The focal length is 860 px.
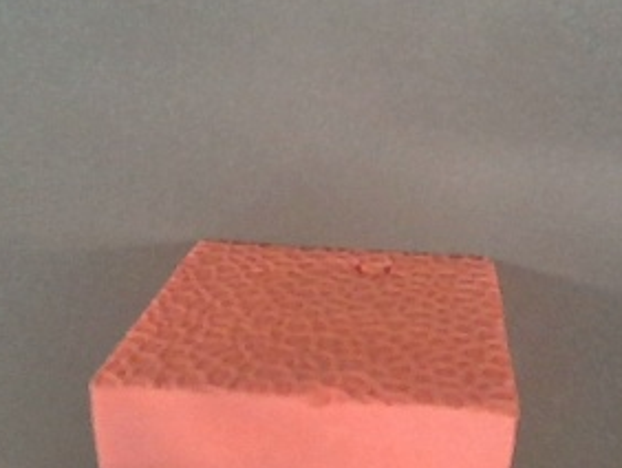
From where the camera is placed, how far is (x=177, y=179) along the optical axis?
6.78 inches

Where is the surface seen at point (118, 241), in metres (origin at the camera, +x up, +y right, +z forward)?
(-0.002, -0.039, 0.179)

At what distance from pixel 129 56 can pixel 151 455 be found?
0.254 ft

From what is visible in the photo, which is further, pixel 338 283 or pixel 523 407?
pixel 523 407

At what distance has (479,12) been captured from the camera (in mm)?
153

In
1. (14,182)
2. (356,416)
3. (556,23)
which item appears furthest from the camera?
(14,182)

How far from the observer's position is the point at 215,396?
0.120m

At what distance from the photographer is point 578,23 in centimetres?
15.1

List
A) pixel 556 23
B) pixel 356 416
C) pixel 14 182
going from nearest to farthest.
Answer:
pixel 356 416 → pixel 556 23 → pixel 14 182

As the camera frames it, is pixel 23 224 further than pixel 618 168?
Yes

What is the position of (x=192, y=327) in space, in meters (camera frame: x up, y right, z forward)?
(-0.015, -0.019, 0.139)

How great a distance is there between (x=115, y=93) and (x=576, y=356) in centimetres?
10.6

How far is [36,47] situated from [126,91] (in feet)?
0.062

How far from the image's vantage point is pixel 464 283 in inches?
6.22

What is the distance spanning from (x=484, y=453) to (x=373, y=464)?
16 mm

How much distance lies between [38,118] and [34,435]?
0.244 ft

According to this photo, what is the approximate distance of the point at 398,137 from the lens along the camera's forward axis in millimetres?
163

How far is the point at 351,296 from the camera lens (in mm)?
152

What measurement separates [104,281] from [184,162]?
3.2 centimetres

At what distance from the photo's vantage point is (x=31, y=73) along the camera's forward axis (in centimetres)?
16.9

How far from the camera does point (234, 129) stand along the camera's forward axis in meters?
0.167

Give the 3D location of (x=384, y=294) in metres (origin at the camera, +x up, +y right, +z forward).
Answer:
(-0.011, 0.013, 0.152)
